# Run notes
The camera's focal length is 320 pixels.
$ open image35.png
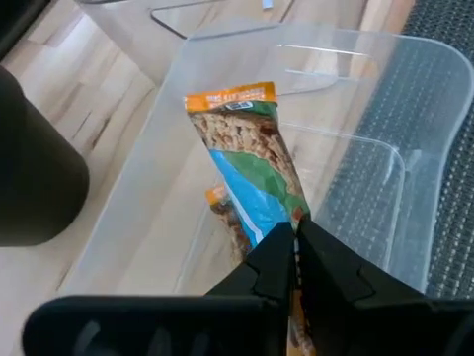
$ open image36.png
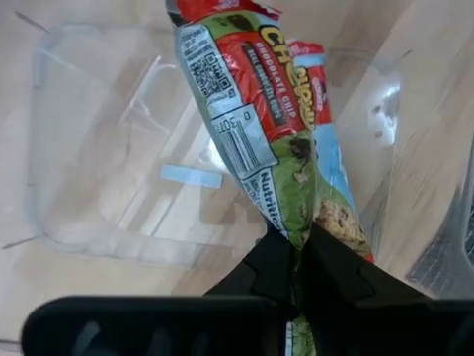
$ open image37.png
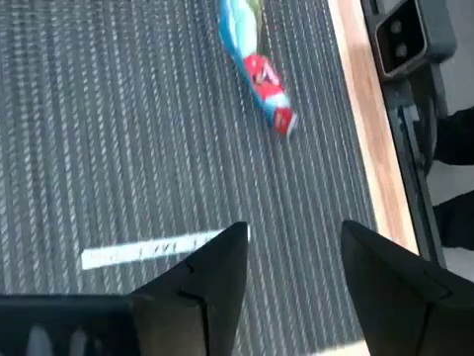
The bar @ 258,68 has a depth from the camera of twenty-one centimetres.
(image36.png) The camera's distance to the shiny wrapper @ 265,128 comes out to eight centimetres.
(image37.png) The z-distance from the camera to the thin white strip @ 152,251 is twenty-one centimetres.
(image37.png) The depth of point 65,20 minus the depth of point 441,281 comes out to seventeen centimetres.
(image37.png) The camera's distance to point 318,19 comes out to twenty-six centimetres.
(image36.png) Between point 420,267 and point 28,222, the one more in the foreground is point 420,267.
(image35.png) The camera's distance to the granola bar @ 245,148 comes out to eleven centimetres.
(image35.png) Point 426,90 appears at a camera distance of fifteen centimetres.
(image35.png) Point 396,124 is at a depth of twenty-one centimetres.
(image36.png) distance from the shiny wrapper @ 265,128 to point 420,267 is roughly seventeen centimetres
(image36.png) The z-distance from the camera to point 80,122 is twenty-two centimetres.
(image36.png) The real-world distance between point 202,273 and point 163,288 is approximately three centimetres.
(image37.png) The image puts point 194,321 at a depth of five centimetres.
